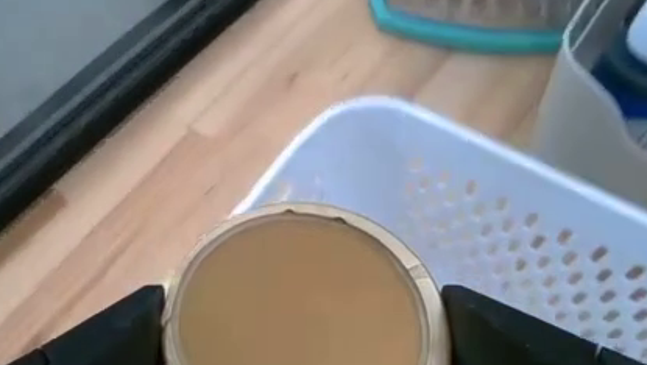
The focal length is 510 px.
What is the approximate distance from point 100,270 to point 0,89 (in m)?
1.625

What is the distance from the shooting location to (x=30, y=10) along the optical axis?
5.735 ft

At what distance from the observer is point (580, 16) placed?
211 mm

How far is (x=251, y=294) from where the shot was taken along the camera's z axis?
0.100 metres

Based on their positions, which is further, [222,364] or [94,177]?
[94,177]

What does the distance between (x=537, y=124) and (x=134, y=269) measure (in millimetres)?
200

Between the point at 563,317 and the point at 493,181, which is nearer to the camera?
the point at 493,181

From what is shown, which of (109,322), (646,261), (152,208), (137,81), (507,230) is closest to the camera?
(109,322)

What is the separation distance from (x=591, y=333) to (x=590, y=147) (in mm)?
72

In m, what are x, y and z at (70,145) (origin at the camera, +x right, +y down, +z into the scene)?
(-0.143, -0.021, 0.272)

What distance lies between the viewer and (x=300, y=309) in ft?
0.324

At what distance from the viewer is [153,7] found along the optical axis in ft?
5.693

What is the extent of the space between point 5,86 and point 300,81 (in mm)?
1611

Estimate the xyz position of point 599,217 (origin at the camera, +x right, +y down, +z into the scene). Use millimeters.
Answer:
(82, 11, 161)

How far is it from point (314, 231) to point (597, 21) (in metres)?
0.154

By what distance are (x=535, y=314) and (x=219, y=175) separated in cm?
16.4

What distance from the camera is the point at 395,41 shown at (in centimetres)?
32.6

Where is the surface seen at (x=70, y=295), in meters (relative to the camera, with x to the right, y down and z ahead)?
(-0.124, 0.055, 0.231)

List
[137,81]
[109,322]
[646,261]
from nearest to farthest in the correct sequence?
[109,322], [646,261], [137,81]

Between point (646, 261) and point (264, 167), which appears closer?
point (646, 261)

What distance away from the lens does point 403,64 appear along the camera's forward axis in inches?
12.38

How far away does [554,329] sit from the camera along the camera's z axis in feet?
0.277

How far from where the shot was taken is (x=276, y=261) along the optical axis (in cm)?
10.4
